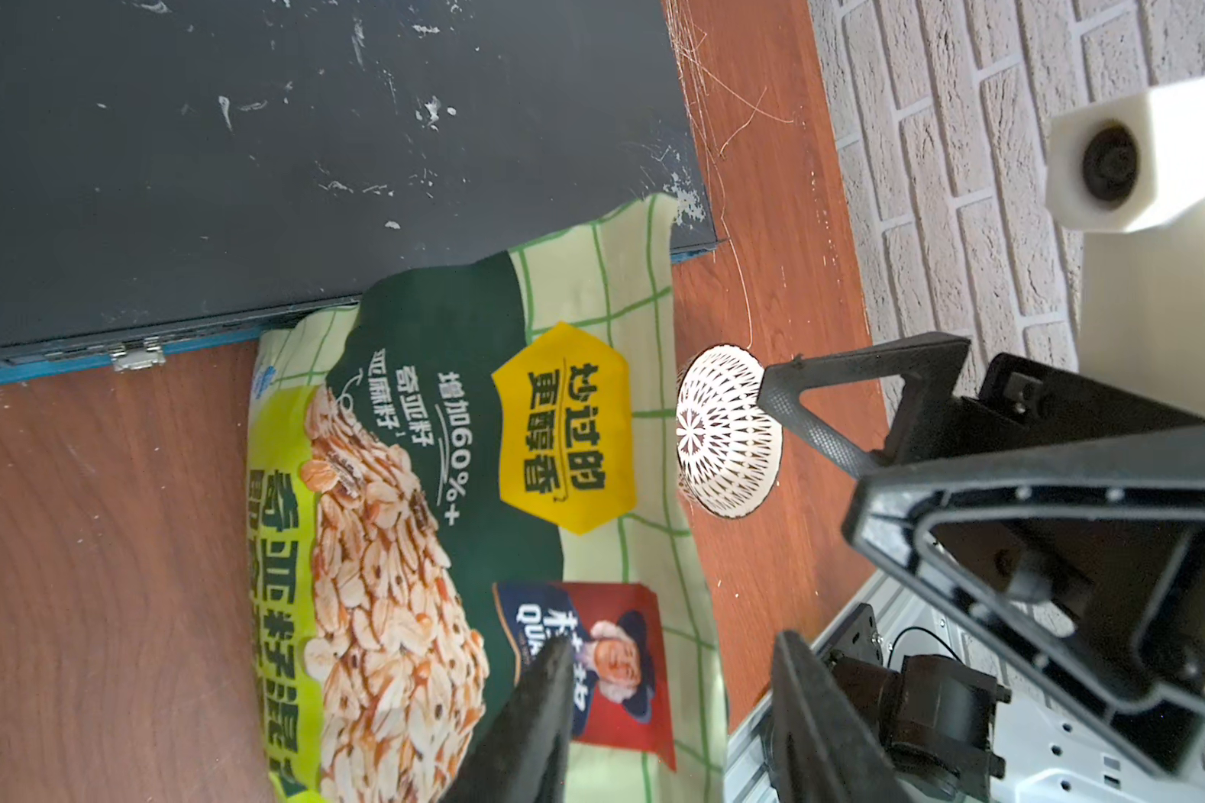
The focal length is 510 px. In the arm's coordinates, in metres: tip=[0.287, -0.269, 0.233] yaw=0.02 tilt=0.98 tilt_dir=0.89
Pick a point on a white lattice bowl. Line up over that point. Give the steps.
White lattice bowl: pixel (726, 432)
Where the gripper would land: (533, 601)
Gap right in the picture ≈ 0.239 m
Gap up in the picture ≈ 0.063 m
Picture right, in the arm's axes = (cos(yaw), sin(yaw)) = (cos(0.02), sin(0.02)) = (1.000, 0.020)
Picture up, in the arm's axes = (-sin(yaw), cos(yaw)) = (-0.020, 1.000)
Move = gap right × picture right + gap up × picture up = 0.239 × (1.000, 0.020) + 0.063 × (-0.020, 1.000) = (0.238, 0.068) m
Target = tip + move = (0.287, -0.269) + (0.238, 0.068) = (0.525, -0.201) m
Length of the move = √(0.238² + 0.068²) = 0.248 m
Lined up before moving (within 0.02 m)? 0.248 ≥ 0.02, so no
